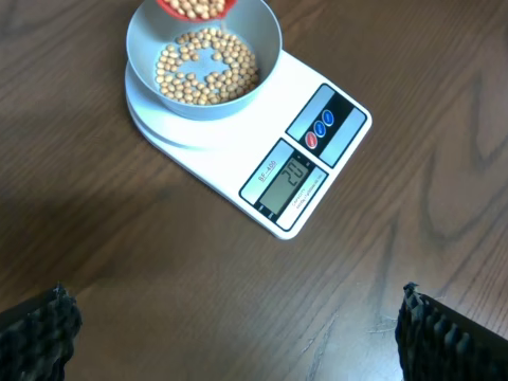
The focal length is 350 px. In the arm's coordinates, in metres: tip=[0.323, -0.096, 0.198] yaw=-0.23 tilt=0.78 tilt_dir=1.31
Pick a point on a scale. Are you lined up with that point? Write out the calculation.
Scale: pixel (267, 155)
Where the gripper would land if it went straight down: (230, 307)
Error right in the picture ≈ 0.030 m
Error up in the picture ≈ 0.129 m
Picture right, in the arm's axes = (cos(yaw), sin(yaw)) = (cos(-0.23), sin(-0.23)) = (0.974, -0.228)
Picture up, in the arm's axes = (-sin(yaw), cos(yaw)) = (0.228, 0.974)
Move = error right × picture right + error up × picture up = 0.030 × (0.974, -0.228) + 0.129 × (0.228, 0.974) = (0.059, 0.119) m
New position = tip + move = (0.323, -0.096) + (0.059, 0.119) = (0.382, 0.023) m
Distance to move = √(0.059² + 0.119²) = 0.133 m
Lined up (within 0.02 m)? 0.133 ≥ 0.02, so no
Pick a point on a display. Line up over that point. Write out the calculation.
Display: pixel (293, 174)
Where the gripper would land if it went straight down: (230, 307)
Error right in the picture ≈ 0.055 m
Error up in the picture ≈ 0.113 m
Picture right, in the arm's axes = (cos(yaw), sin(yaw)) = (cos(-0.23), sin(-0.23)) = (0.974, -0.228)
Picture up, in the arm's axes = (-sin(yaw), cos(yaw)) = (0.228, 0.974)
Move = error right × picture right + error up × picture up = 0.055 × (0.974, -0.228) + 0.113 × (0.228, 0.974) = (0.079, 0.098) m
New position = tip + move = (0.323, -0.096) + (0.079, 0.098) = (0.402, 0.002) m
Distance to move = √(0.079² + 0.098²) = 0.126 m
Lined up already (within 0.02 m)? 0.126 ≥ 0.02, so no
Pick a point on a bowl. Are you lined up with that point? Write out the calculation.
Bowl: pixel (155, 30)
Where the gripper would land if it went straight down: (230, 307)
Error right in the picture ≈ -0.069 m
Error up in the picture ≈ 0.223 m
Picture right, in the arm's axes = (cos(yaw), sin(yaw)) = (cos(-0.23), sin(-0.23)) = (0.974, -0.228)
Picture up, in the arm's axes = (-sin(yaw), cos(yaw)) = (0.228, 0.974)
Move = error right × picture right + error up × picture up = -0.069 × (0.974, -0.228) + 0.223 × (0.228, 0.974) = (-0.016, 0.233) m
New position = tip + move = (0.323, -0.096) + (-0.016, 0.233) = (0.307, 0.137) m
Distance to move = √((-0.016)² + 0.233²) = 0.234 m
Lined up (within 0.02 m)? 0.234 ≥ 0.02, so no
